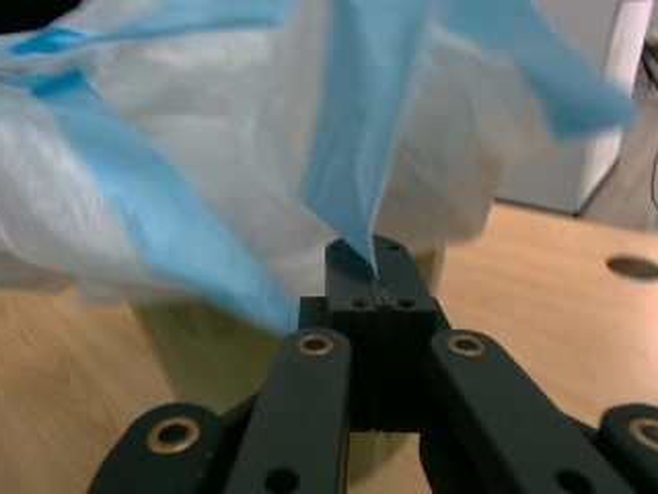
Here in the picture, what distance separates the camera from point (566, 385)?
0.319 metres

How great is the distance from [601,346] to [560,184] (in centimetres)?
160.1

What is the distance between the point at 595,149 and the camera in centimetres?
176.5

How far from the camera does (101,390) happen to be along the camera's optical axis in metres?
0.348

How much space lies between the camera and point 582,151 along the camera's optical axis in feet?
5.446

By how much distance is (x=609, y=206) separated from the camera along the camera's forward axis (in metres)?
1.912

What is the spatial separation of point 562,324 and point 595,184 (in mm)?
1884

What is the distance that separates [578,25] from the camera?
4.944 feet

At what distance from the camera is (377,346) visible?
0.081 m

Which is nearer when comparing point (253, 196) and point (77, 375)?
point (253, 196)

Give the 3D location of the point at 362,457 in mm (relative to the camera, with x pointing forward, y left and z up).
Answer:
(264, -20, -125)

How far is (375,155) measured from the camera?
0.364 feet

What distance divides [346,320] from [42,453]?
32.2 centimetres

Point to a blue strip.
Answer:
[356, 155]

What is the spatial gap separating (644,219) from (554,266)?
170.0 cm

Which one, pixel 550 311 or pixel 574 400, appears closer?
pixel 574 400

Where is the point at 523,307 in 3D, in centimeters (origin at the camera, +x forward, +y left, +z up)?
(39.9, -17.3, -5.4)

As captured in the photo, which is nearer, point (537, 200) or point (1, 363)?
point (1, 363)
